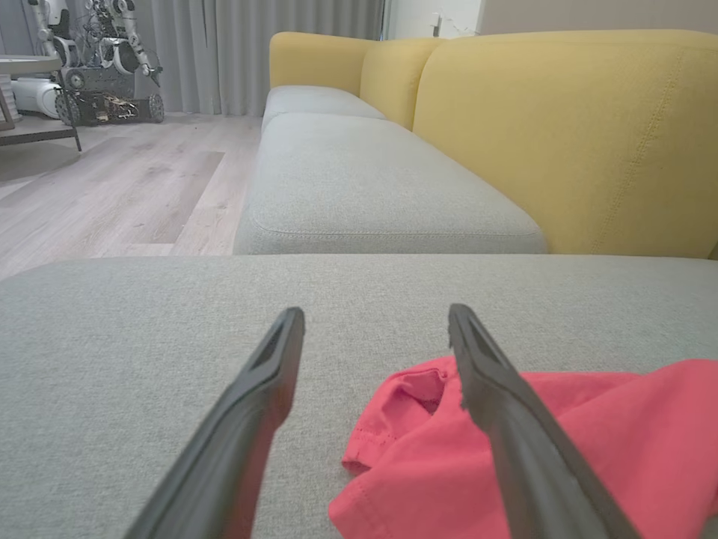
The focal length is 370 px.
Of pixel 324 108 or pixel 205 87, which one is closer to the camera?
pixel 324 108

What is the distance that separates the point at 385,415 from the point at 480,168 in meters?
0.913

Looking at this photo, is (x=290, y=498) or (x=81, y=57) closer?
(x=290, y=498)

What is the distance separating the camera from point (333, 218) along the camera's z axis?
596 millimetres

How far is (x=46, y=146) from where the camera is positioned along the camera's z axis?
2.099 meters

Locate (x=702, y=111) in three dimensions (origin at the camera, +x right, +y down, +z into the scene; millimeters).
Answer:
(515, -239, 514)

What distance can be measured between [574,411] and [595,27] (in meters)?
1.229

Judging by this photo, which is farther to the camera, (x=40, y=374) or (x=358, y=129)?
(x=358, y=129)

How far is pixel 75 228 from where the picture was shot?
4.124 ft

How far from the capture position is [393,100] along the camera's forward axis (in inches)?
69.48

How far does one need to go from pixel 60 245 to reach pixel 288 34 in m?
2.190

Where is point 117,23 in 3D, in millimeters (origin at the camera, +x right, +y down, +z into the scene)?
(-1736, -1773, 2674)

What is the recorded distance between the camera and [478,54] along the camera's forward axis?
1.043 meters

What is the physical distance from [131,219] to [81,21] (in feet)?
8.161

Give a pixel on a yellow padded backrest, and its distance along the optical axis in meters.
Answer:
(591, 135), 0.624 meters

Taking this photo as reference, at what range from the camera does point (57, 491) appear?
178 millimetres

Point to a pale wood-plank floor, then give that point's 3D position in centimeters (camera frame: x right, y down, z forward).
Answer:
[81, 186], at (-118.0, -35.2, 158.3)

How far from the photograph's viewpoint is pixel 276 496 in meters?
0.181

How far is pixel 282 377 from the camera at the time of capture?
0.082 m
